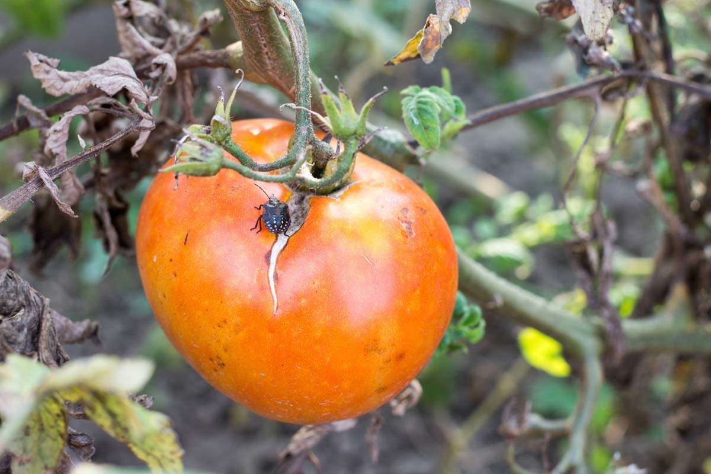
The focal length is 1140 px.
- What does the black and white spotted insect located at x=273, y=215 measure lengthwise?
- 0.6 inches
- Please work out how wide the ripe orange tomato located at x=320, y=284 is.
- 3.3 inches
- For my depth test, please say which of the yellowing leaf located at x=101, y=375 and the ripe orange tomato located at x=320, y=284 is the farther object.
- the ripe orange tomato
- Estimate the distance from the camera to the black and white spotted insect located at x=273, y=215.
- 11.4 inches
